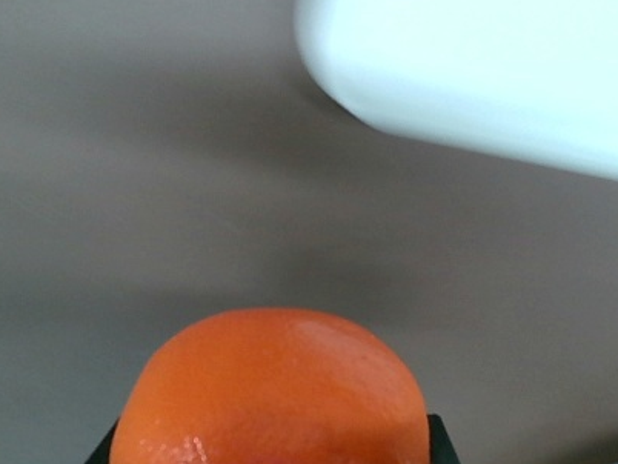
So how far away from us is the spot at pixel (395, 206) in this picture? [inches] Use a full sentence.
The spot at pixel (395, 206) lies at roughly 10.5 in from the camera.
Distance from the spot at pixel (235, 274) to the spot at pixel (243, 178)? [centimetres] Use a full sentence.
Between the spot at pixel (243, 178) and the spot at pixel (235, 274), the distance is 4.6 cm.
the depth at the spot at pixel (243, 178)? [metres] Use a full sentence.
From where the picture was taken, the spot at pixel (243, 178) is about 0.256 m away.
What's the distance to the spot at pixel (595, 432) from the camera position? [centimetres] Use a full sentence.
The estimated depth of the spot at pixel (595, 432) from the camera is 33.4 cm.
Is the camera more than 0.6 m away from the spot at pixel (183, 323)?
No.
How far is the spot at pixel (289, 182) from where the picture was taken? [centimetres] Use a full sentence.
The camera sees the spot at pixel (289, 182) at a depth of 25.8 cm.
